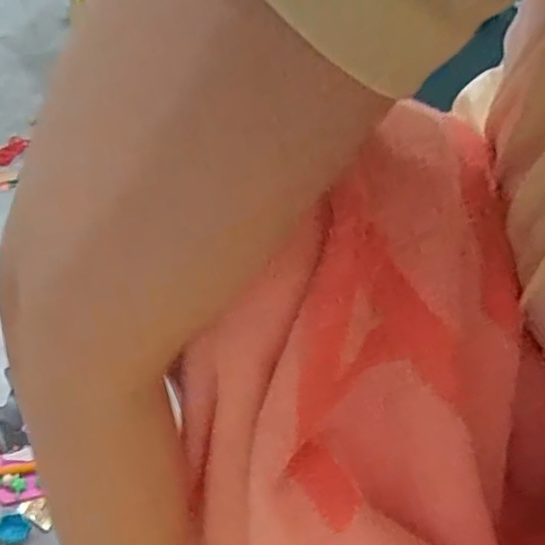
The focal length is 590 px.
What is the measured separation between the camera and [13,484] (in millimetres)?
464

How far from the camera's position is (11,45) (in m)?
1.053

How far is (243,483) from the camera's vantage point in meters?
0.233

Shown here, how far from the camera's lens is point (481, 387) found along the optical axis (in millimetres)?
269

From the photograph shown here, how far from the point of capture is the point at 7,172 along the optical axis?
781 mm

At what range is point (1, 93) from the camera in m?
0.937

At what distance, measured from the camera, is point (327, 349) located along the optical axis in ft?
0.731

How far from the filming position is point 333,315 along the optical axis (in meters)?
0.220
